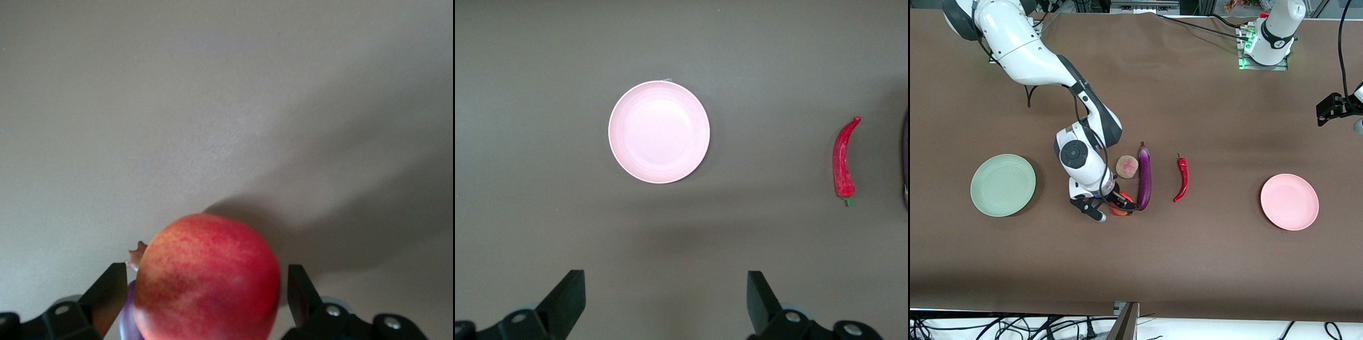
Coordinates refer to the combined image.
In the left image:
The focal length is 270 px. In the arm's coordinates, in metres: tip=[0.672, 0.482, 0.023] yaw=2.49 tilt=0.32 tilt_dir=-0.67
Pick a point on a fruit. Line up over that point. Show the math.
Fruit: pixel (209, 276)
Where the gripper would land: (209, 270)
Error right in the image ≈ 0.013 m
Error up in the image ≈ 0.015 m (as if seen from straight overhead; perspective puts the point's pixel below the landing spot)
Image right, in the arm's axes = (cos(yaw), sin(yaw)) = (cos(2.49), sin(2.49)) = (-0.795, 0.606)
Image up, in the arm's axes = (-sin(yaw), cos(yaw)) = (-0.606, -0.795)
Move = error right × image right + error up × image up = 0.013 × (-0.795, 0.606) + 0.015 × (-0.606, -0.795) = (-0.019, -0.004) m
New position = tip + move = (0.672, 0.482) + (-0.019, -0.004) = (0.653, 0.478) m
Length of the move = √((-0.019)² + (-0.004)²) = 0.019 m
Lined up to begin with (within 0.02 m)? 0.019 < 0.02, so yes
